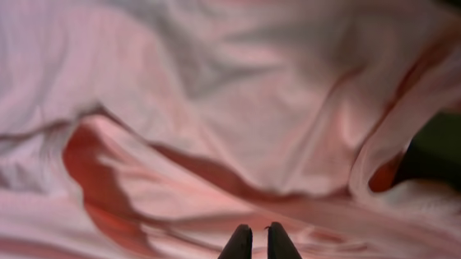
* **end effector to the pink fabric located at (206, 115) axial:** 107 mm
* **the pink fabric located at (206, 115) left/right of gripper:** Left
